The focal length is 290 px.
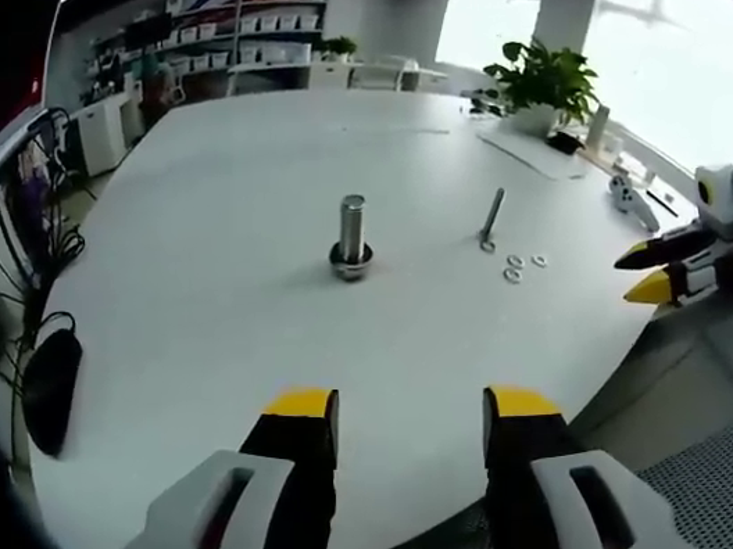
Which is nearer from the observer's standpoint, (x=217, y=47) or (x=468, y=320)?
(x=468, y=320)

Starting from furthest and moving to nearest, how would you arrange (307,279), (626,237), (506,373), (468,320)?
1. (626,237)
2. (307,279)
3. (468,320)
4. (506,373)

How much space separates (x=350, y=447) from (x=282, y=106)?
0.82m

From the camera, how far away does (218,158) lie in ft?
1.37

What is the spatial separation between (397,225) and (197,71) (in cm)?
504.5

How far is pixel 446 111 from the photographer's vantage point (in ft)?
2.69

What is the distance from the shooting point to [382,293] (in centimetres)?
24.0

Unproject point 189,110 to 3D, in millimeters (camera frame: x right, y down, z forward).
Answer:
(-595, -510, 714)

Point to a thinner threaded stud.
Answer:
[492,216]

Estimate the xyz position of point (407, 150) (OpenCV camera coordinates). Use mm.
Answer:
(69, -222, 490)

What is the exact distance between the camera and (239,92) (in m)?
3.76

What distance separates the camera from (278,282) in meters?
0.24

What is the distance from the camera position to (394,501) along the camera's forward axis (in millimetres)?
126

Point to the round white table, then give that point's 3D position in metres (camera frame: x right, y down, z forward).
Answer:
[222,340], at (-0.106, 0.048, 0.193)

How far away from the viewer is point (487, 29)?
2.48 meters

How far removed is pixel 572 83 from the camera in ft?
2.00

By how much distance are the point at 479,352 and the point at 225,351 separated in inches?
7.27

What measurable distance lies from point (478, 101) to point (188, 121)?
2.788ft

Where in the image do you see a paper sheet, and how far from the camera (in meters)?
(535, 146), 0.685 meters

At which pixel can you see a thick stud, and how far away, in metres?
[351, 232], 0.221 metres

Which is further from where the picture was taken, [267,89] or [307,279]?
[267,89]

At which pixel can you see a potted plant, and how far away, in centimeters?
(544, 74), 65.7 centimeters
